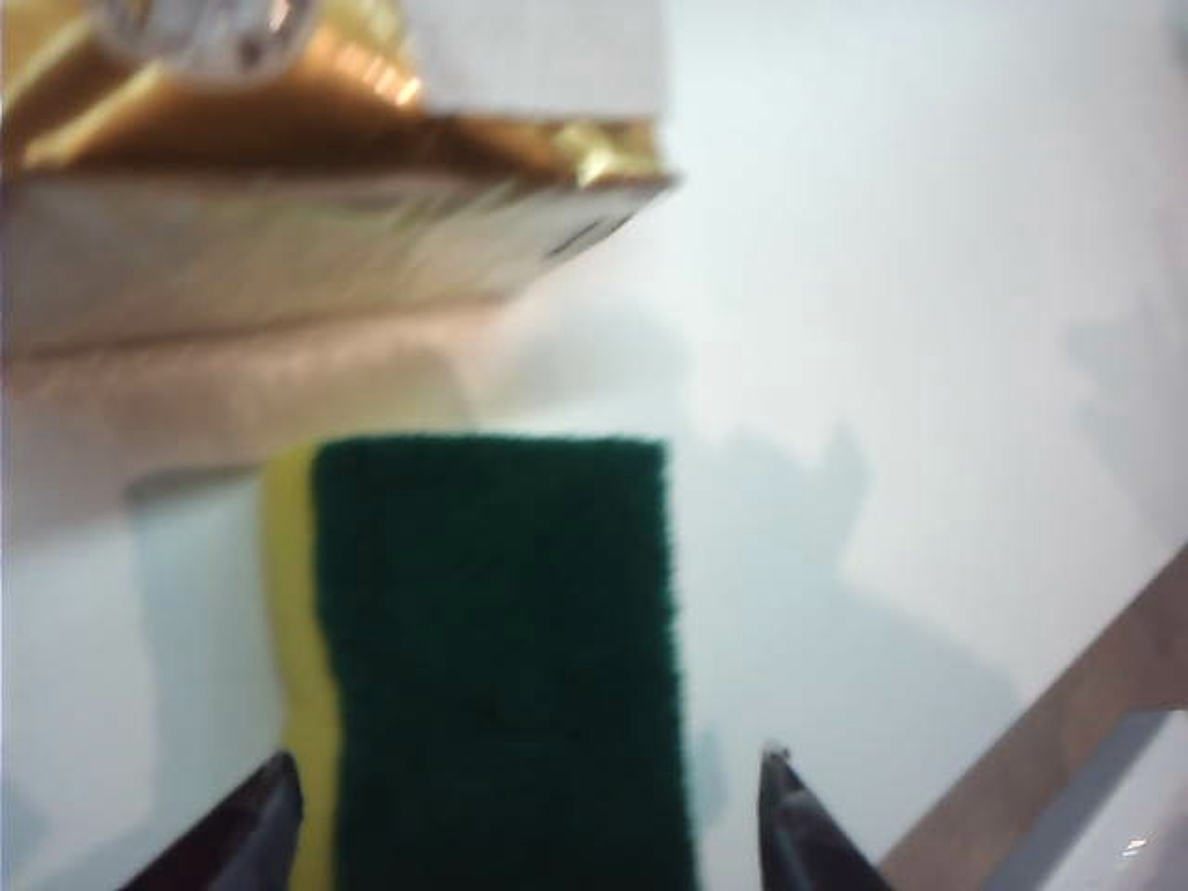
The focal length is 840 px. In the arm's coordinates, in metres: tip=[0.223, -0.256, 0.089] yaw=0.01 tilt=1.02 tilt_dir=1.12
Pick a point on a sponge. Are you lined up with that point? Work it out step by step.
Sponge: at (492, 650)
Spot straight below the gripper: (365, 775)
Gap right in the picture: about 0.015 m
Gap up in the picture: about 0.019 m
Picture right, in the arm's axes = (cos(yaw), sin(yaw)) = (cos(0.01), sin(0.01)) = (1.000, 0.010)
Picture up, in the arm's axes = (-sin(yaw), cos(yaw)) = (-0.010, 1.000)
Move = gap right * picture right + gap up * picture up = 0.015 * (1.000, 0.010) + 0.019 * (-0.010, 1.000) = (0.015, 0.019) m
Goal = tip + move = (0.223, -0.256) + (0.015, 0.019) = (0.238, -0.237) m
Length of the move = sqrt(0.015^2 + 0.019^2) = 0.024 m
Lined up (within 0.02 m)? 0.024 >= 0.02, so no
